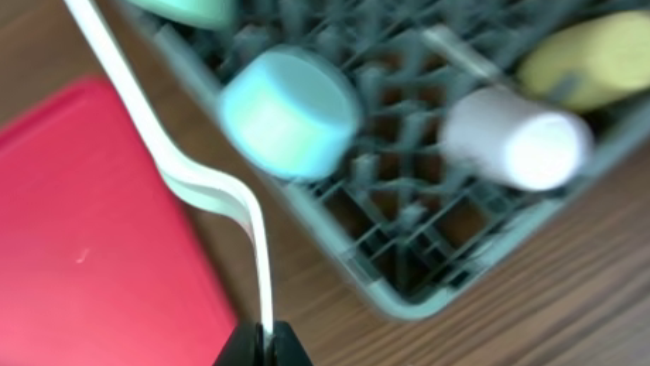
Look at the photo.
estimated depth of the white cup at (517, 139): 31.6 cm
the white cup at (517, 139) - width: 6.4 cm
camera range to the red tray: 46.3 cm
